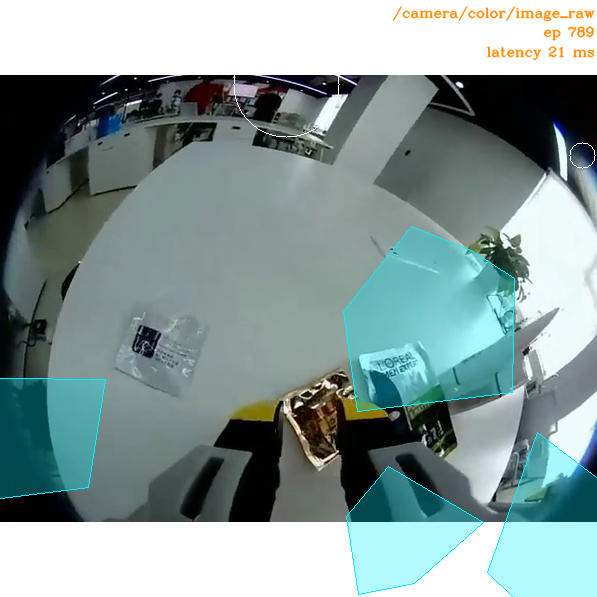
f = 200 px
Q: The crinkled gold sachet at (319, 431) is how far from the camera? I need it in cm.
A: ~12.3 centimetres
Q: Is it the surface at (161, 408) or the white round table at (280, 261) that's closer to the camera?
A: the surface at (161, 408)
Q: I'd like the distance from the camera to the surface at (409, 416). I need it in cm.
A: ~15.4 centimetres
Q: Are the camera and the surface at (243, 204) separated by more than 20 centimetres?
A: yes
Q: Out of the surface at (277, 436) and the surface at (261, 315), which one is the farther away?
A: the surface at (261, 315)
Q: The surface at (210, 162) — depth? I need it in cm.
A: ~31.2 centimetres
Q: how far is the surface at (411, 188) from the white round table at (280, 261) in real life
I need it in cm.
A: ~306.4 centimetres
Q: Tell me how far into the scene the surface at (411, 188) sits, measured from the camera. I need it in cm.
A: ~219.8 centimetres
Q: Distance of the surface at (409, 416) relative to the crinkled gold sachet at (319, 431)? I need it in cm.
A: ~9.7 centimetres
